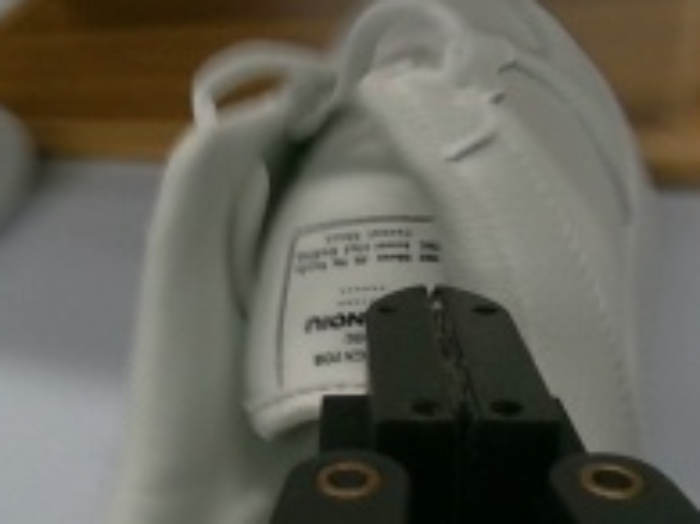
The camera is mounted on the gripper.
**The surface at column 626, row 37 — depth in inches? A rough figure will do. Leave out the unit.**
13

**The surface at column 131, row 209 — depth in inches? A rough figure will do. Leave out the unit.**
13

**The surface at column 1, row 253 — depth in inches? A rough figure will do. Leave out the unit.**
13

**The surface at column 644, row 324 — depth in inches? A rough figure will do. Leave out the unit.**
9

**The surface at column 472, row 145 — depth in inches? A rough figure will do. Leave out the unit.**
6

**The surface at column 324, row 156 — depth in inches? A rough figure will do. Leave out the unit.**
7

